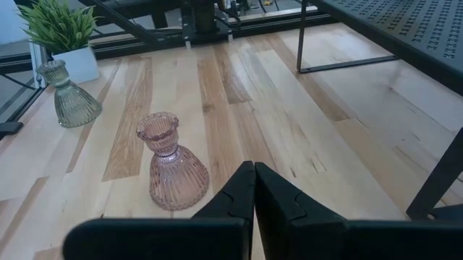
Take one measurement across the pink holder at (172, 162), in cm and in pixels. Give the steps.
Real size ≈ 10.2 cm
Opposite edges: (163, 112), (185, 209)
Size in the image = sqrt((185 - 163)^2 + (209 - 112)^2) = 99 px
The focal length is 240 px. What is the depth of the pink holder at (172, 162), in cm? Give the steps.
Depth = focal length * real size / size in the image = 240 * 10.2 / 99 = 24.7 cm
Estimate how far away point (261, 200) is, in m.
0.084
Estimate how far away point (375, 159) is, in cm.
26.9
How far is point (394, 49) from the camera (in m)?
0.195
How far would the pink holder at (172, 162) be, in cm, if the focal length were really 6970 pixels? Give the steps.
Depth = focal length * real size / size in the image = 6970 * 10.2 / 99 = 718.1 cm
